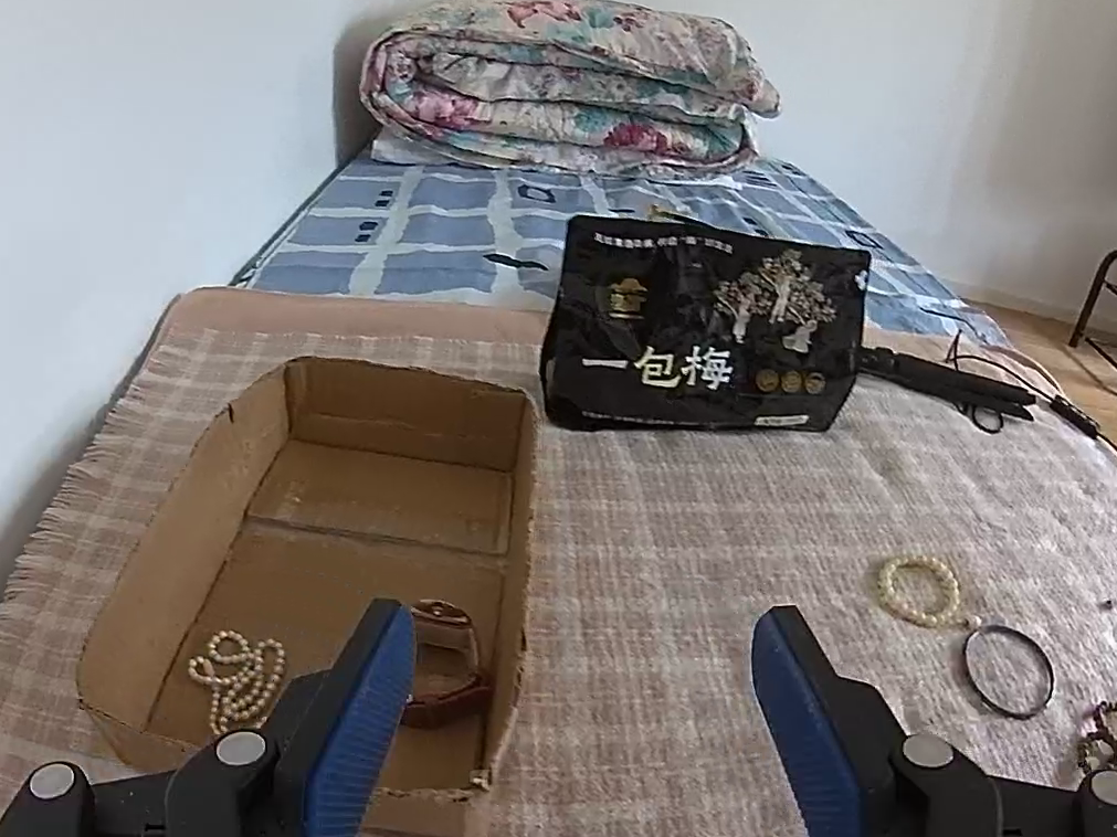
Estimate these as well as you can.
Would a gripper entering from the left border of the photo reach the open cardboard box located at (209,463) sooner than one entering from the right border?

Yes

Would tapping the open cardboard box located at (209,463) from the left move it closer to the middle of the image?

Yes

